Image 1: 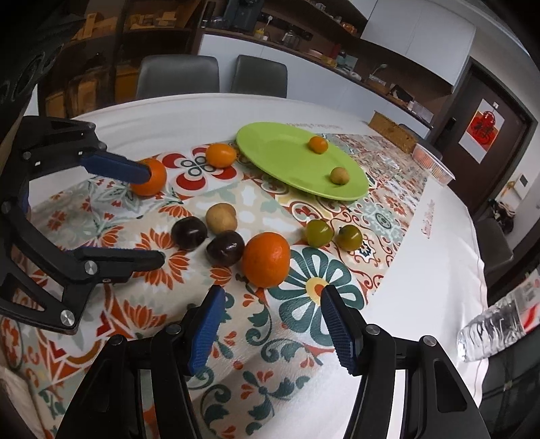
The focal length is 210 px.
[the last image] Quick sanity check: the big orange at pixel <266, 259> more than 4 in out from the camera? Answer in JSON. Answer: {"answer": true}
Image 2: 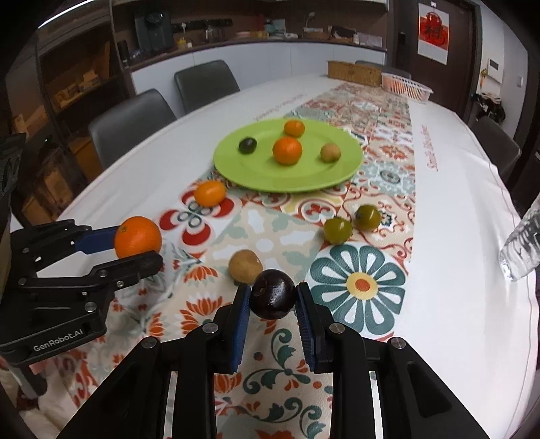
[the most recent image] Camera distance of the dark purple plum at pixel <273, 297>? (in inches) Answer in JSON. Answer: {"answer_in": 4.2}
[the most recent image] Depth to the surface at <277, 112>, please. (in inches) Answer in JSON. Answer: {"answer_in": 17.5}
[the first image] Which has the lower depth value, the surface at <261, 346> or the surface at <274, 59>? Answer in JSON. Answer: {"answer": "surface at <261, 346>"}
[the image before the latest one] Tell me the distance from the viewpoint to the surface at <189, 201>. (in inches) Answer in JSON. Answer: {"answer_in": 7.7}
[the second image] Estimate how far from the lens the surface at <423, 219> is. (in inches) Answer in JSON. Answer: {"answer_in": 8.3}
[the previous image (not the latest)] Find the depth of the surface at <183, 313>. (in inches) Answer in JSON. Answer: {"answer_in": 5.0}
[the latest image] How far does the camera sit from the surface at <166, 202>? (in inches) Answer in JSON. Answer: {"answer_in": 10.2}
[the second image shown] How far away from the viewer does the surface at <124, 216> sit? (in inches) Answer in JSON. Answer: {"answer_in": 9.9}
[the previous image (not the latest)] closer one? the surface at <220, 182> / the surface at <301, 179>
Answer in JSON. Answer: {"answer": "surface at <220, 182>"}
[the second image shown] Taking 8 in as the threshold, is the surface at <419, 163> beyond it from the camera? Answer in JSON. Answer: {"answer": true}
